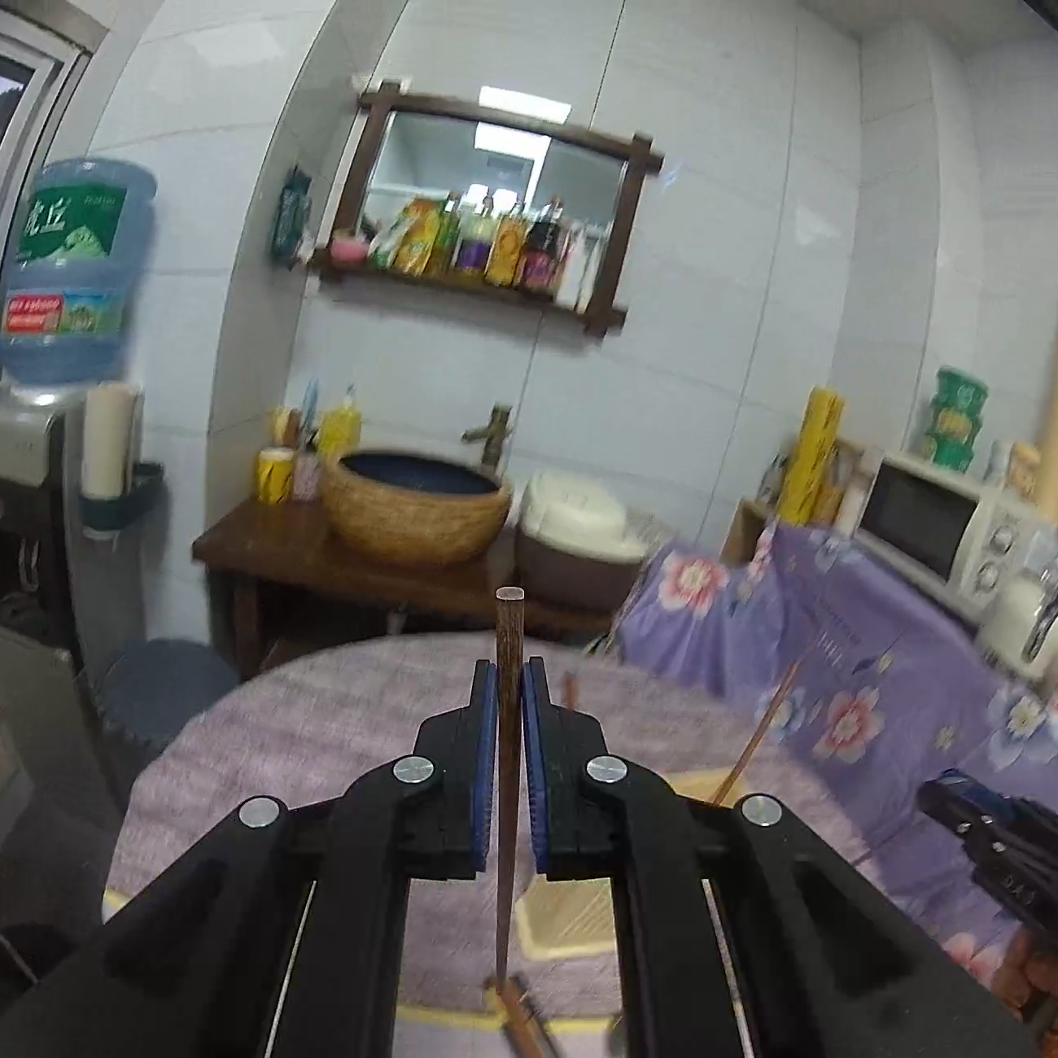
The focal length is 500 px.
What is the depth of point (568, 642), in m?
0.924
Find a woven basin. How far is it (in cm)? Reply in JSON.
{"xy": [411, 509], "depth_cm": 82.8}
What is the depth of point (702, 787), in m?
0.330
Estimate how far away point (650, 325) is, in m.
1.158
